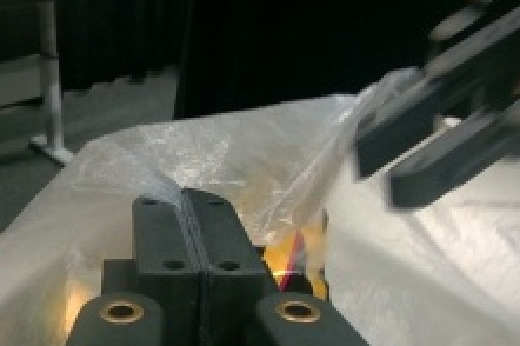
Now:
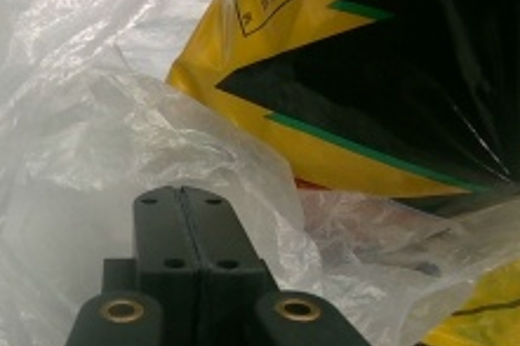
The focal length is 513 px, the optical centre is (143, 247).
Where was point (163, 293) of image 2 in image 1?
on the gripper
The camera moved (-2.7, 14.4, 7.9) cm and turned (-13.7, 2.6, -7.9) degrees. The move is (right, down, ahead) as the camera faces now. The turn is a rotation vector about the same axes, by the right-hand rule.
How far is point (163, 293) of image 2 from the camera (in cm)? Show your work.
Same point in image 1: it moves with the camera, so can't triangulate
Estimated depth ≈ 8.5 cm
